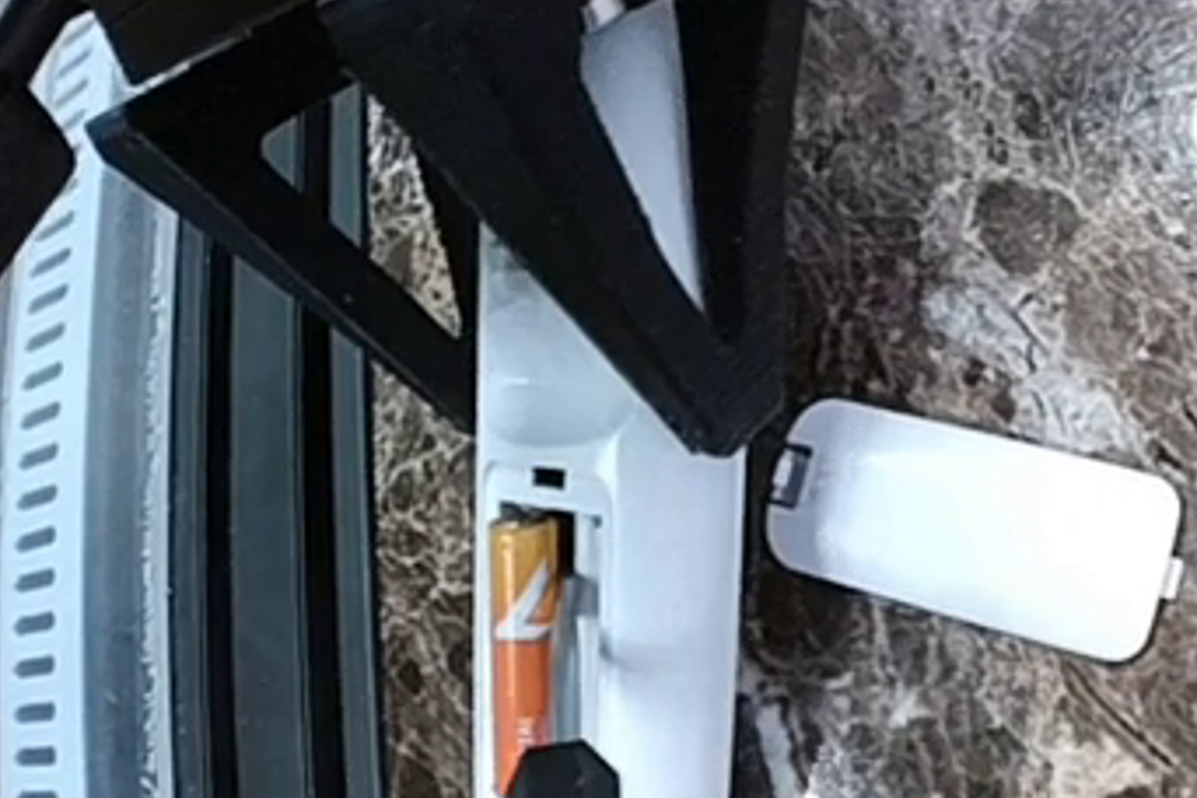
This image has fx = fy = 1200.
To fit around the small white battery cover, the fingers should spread 0.03 m.
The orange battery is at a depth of 0.17 m.
